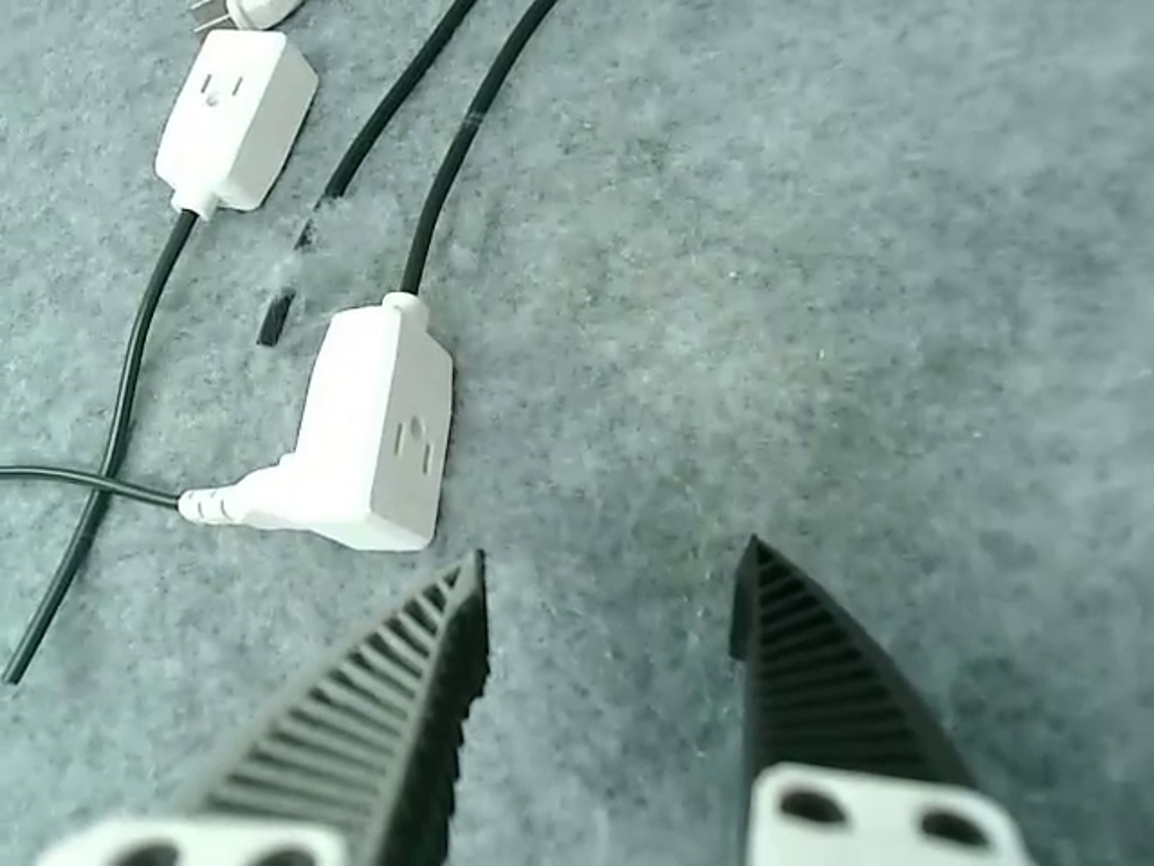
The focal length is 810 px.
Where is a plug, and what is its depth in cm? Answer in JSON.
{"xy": [249, 89], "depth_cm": 23.2}
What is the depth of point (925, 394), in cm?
16.3
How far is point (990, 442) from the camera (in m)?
0.16
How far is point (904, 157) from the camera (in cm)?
18.4
